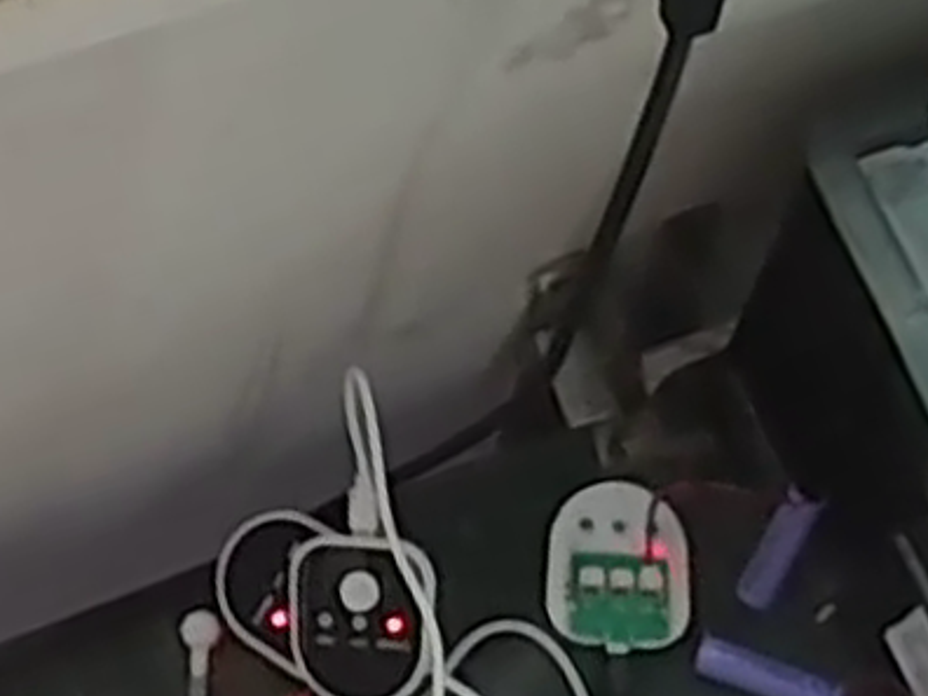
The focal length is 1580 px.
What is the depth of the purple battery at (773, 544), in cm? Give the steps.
Edge pixels: (807, 497), (749, 609)
Real size ≈ 4.4 cm
Apparent size = √((807 − 749)² + (609 − 497)²) = 126 px
Depth = focal length × real size / apparent size = 1580 × 4.4 / 126 = 55.2 cm
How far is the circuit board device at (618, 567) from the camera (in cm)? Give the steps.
Edge pixels: (618, 479), (618, 655)
Real size ≈ 6.3 cm
Apparent size = 655 − 479 = 176 px
Depth = focal length × real size / apparent size = 1580 × 6.3 / 176 = 56.6 cm
